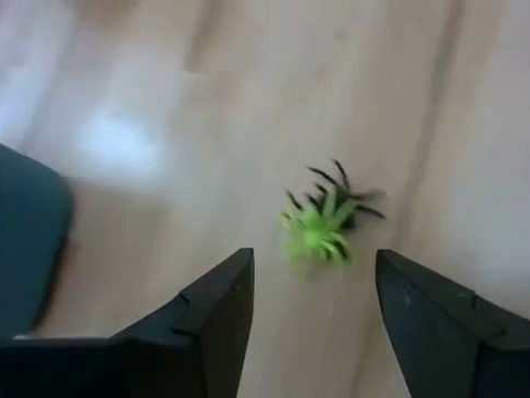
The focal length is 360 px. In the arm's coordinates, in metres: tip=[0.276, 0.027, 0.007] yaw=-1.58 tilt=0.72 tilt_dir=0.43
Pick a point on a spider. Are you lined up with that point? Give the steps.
Spider: at (316, 222)
Where the gripper would land if it went straight down: (330, 270)
Offset right in the image: about -0.003 m
Offset up in the image: about 0.016 m
Image right, in the arm's axes = (cos(yaw), sin(yaw)) = (cos(-1.58), sin(-1.58)) = (-0.009, -1.000)
Image up, in the arm's axes = (-sin(yaw), cos(yaw)) = (1.000, -0.009)
Move = offset right * image right + offset up * image up = -0.003 * (-0.009, -1.000) + 0.016 * (1.000, -0.009) = (0.016, 0.003) m
New position = tip + move = (0.276, 0.027) + (0.016, 0.003) = (0.292, 0.030) m
Distance to move = sqrt(0.016^2 + 0.003^2) = 0.016 m
Lined up (within 0.02 m)? 0.016 < 0.02, so yes
